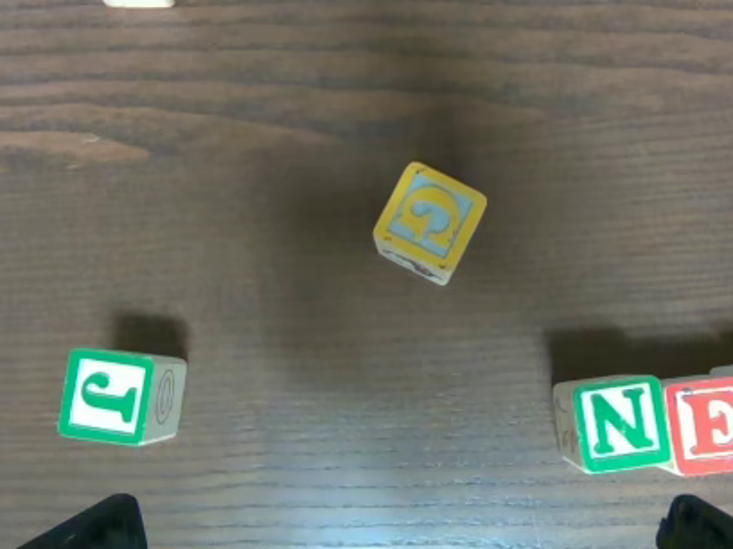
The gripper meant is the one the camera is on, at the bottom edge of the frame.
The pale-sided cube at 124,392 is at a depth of 196 mm.
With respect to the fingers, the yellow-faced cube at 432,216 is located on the right.
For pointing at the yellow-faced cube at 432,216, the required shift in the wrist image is up.
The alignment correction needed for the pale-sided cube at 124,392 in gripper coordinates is 91 mm to the left and 35 mm down.
